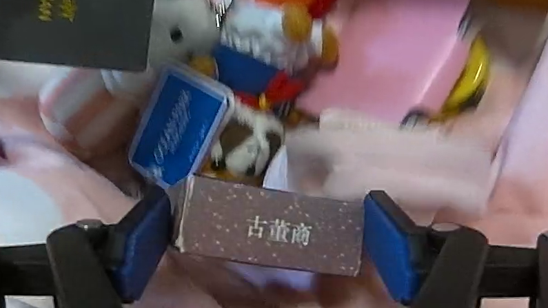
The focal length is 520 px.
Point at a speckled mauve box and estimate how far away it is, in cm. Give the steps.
Pixel: (271, 233)
Endpoints: (258, 265), (270, 189)
Span in the image = √((270 - 258)² + (265 - 189)²) = 77 px
True span ≈ 2.0 cm
Distance from the camera = focal length × true span / span in the image = 520 × 2.0 / 77 = 13.5 cm
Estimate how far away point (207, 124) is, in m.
0.243
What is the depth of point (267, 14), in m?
0.261
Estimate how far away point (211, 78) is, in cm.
26.8
